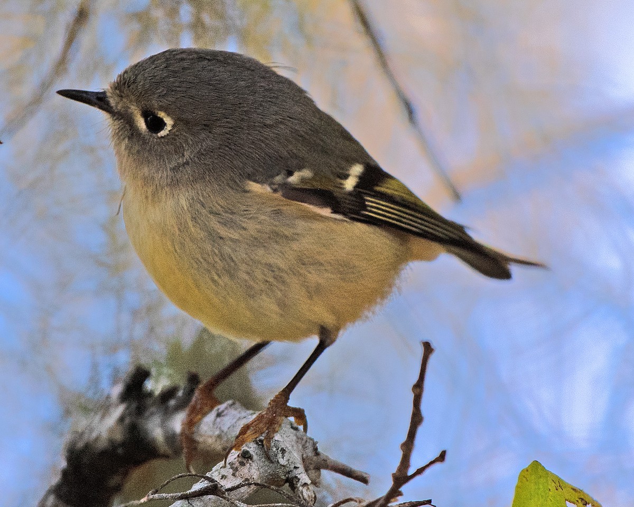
Query: Tell me if the bird at pixel (262, 211) would slide into a 20 millimeters opening without touching the sides. Reply YES or NO.
Result: NO.
